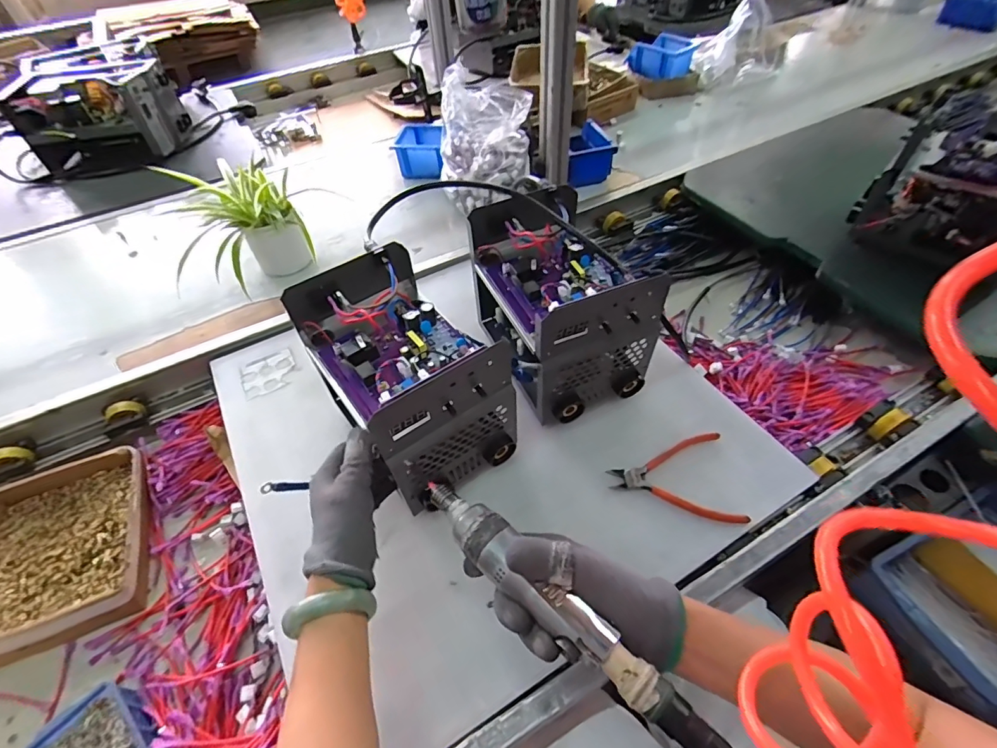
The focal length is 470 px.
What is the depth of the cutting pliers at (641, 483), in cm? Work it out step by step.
Opposite edges: (607, 471), (750, 521)
Real span across the view ≈ 17.5 cm
Apparent span = sqrt((750 - 607)^2 + (521 - 471)^2) = 151 px
Depth = focal length * real span / apparent span = 470 * 17.5 / 151 = 54.5 cm
